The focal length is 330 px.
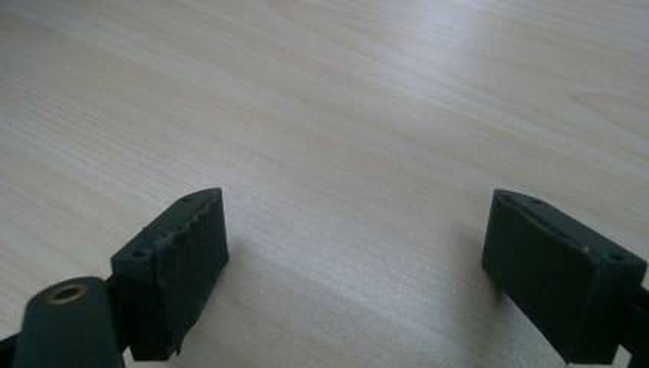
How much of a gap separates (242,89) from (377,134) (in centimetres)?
5.8

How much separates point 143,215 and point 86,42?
0.319ft

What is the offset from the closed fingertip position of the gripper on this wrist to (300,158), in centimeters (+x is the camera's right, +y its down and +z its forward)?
(-1.7, -1.6, 0.8)

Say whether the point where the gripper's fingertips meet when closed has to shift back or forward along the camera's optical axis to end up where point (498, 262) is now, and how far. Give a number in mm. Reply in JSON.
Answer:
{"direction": "back", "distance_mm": 29}

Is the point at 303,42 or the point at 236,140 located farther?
the point at 303,42

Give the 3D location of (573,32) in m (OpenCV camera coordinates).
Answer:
(0.117, -0.071, 0.155)

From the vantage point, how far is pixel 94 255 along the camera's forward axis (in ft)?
0.337

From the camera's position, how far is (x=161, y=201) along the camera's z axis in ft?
0.366

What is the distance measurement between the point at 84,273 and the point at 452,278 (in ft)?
0.365

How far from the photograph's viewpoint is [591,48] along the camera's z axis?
0.493 ft

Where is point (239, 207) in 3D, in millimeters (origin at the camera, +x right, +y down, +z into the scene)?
(-28, 8, 111)

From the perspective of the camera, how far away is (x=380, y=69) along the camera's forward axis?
5.59 inches

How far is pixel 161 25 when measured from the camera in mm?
155

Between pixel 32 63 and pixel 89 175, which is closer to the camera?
pixel 89 175

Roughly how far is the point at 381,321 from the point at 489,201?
5.5 cm

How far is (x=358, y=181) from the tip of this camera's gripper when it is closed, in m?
0.009

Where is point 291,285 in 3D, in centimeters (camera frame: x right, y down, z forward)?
(-1.0, 3.0, 9.9)

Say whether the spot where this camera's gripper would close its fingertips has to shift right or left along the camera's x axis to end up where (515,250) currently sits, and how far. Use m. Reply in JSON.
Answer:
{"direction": "right", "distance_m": 0.035}

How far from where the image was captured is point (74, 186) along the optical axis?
0.375ft

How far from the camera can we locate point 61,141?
0.123 metres

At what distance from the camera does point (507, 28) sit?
0.156 m

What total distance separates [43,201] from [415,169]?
128 mm

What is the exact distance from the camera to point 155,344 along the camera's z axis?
0.062 metres

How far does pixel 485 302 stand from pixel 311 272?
0.052 meters
